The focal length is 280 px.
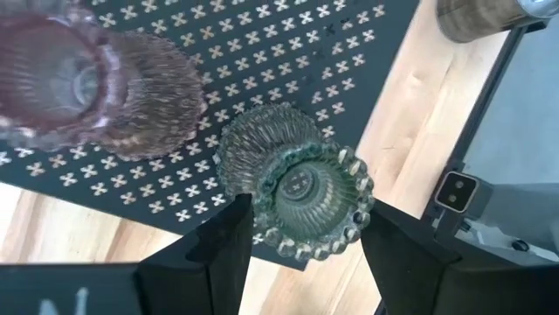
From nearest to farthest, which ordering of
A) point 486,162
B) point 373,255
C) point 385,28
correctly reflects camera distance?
1. point 373,255
2. point 385,28
3. point 486,162

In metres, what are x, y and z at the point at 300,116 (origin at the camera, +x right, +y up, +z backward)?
(0.010, 0.024, -0.155)

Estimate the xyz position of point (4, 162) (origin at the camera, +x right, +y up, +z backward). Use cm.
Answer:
(-14.5, -0.1, -14.6)

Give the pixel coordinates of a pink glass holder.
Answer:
[79,79]

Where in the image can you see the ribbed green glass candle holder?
[301, 188]

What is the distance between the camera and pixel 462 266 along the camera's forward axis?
56mm

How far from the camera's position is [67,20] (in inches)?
2.82

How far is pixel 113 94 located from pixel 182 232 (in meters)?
0.113

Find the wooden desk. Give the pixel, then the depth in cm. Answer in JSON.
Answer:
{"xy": [410, 114], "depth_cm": 34.0}

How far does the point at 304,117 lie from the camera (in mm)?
156

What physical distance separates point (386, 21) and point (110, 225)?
0.310m

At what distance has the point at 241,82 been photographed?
6.43 inches

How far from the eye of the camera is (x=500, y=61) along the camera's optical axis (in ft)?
1.156

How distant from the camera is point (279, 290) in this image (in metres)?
0.344

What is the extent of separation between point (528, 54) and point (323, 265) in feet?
1.239

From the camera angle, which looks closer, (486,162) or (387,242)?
(387,242)

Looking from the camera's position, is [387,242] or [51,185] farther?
[51,185]

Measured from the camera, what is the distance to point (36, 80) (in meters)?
0.073

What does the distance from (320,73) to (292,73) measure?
0.017 metres

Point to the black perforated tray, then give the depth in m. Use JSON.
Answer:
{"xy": [262, 53], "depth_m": 0.163}

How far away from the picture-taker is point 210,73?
0.159m
